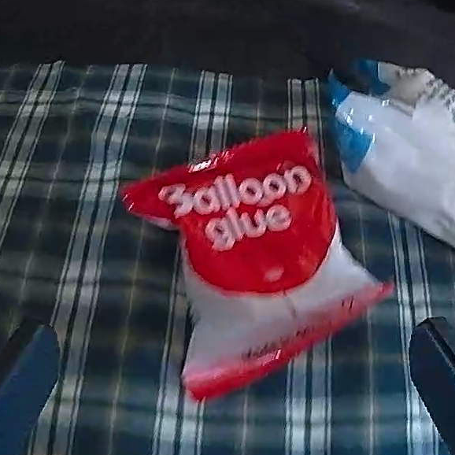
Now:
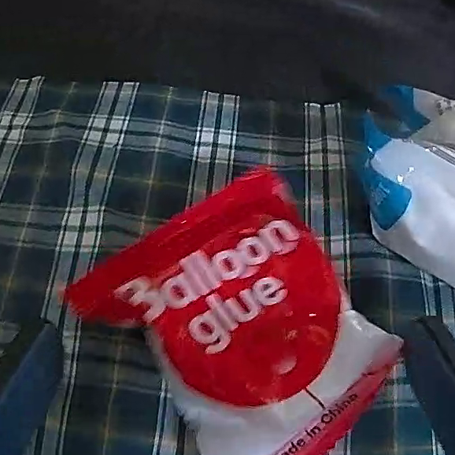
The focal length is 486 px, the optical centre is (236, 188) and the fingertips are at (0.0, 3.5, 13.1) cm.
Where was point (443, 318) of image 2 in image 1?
[409, 255]
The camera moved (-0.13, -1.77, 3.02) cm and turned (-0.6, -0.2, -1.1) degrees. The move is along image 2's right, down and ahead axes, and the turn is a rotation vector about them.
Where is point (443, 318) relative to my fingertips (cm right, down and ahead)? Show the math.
In image 1: (409, 255)
Lens distortion: too large to triangulate
Depth ≈ 13.8 cm
Right of the camera ≈ 6.5 cm
Down from the camera ≈ 4.0 cm
Offset = (right, down, depth) - fingertips = (6.5, 4.0, 13.8) - (0.0, 3.5, 13.1) = (6.5, 0.5, 0.7) cm
If I closed now, would that point be between the fingertips? no
